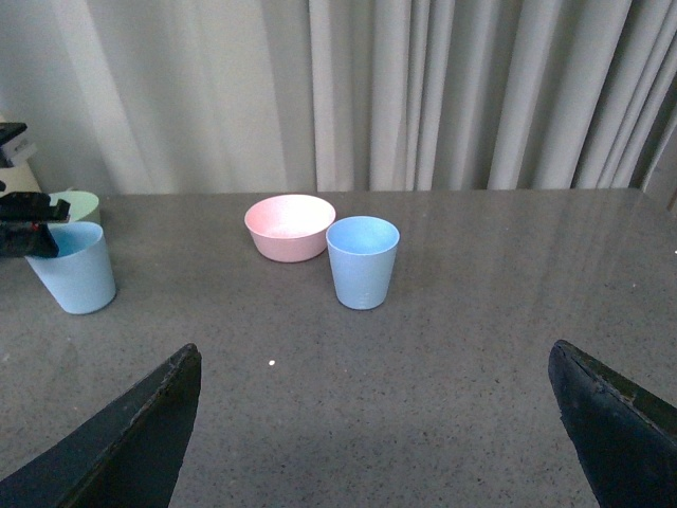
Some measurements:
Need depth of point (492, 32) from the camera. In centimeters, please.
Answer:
58.7cm.
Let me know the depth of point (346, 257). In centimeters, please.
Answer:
42.0cm.
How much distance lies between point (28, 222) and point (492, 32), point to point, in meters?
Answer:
0.610m.
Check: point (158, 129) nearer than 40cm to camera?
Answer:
No.
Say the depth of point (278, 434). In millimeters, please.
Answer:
339mm.
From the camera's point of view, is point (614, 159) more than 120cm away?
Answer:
No.
